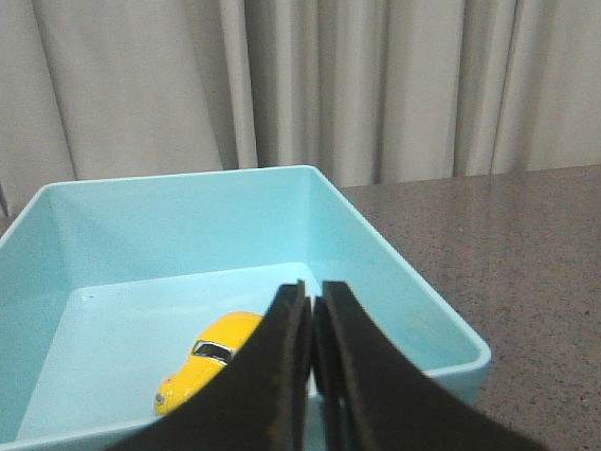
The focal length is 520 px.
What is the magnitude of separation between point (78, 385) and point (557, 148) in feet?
2.671

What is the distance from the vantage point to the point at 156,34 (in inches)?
24.69

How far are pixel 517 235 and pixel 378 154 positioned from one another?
0.918 ft

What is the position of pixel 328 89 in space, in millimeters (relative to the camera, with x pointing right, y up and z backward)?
(41, 198, -745)

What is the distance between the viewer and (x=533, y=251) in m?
0.544

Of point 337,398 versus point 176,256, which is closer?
point 337,398

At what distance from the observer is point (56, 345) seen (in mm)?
404

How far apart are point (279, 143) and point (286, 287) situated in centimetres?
63.9

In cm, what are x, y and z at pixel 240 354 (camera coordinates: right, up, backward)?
(-1.0, -2.1, -8.8)

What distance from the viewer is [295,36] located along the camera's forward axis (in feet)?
2.215

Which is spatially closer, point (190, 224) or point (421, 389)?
point (421, 389)

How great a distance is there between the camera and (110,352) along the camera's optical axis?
0.394 metres

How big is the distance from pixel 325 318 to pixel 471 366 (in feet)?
0.434

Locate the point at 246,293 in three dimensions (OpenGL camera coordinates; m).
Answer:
(-0.049, -0.061, -0.471)

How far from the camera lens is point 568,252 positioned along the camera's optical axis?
54.2 centimetres

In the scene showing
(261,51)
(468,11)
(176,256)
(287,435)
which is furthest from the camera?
(468,11)

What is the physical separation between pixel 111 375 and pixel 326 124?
0.501 m

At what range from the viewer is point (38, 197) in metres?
0.421

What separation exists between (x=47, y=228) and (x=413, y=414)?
425 millimetres

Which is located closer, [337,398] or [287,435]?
[287,435]

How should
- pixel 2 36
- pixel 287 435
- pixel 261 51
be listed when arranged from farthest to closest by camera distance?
pixel 261 51
pixel 2 36
pixel 287 435

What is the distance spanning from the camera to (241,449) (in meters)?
0.060

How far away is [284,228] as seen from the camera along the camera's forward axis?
1.676 ft
